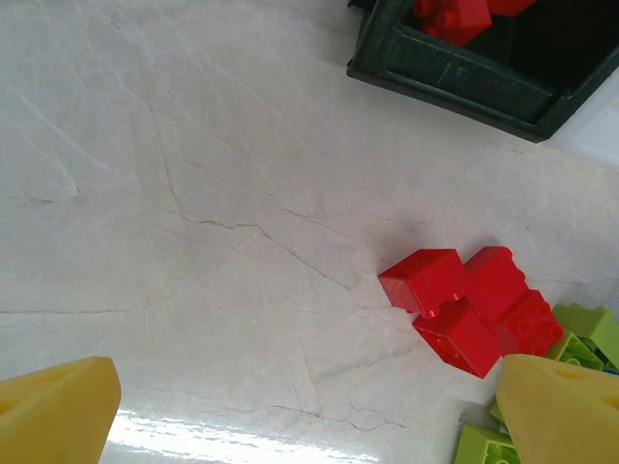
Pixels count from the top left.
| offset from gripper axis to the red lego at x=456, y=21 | 78 mm to the right; 85 mm up |
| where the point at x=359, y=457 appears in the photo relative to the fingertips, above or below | below |
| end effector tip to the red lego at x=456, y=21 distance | 191 mm |
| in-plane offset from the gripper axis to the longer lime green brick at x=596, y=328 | 163 mm to the right; 68 mm down |
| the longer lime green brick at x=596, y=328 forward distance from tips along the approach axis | 97 mm |
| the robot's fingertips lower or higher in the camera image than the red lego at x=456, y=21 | lower |
